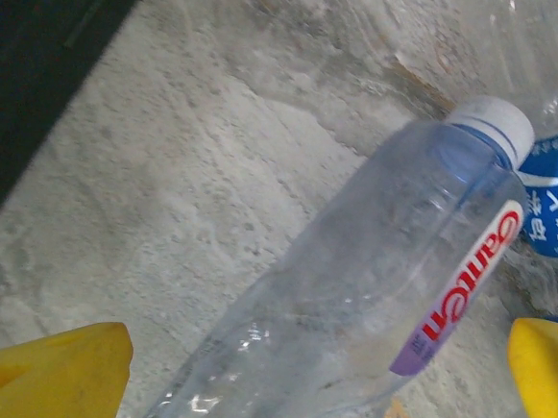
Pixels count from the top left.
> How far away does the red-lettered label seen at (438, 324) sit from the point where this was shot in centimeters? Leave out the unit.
10.4
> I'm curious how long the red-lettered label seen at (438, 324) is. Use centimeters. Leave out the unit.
6.1
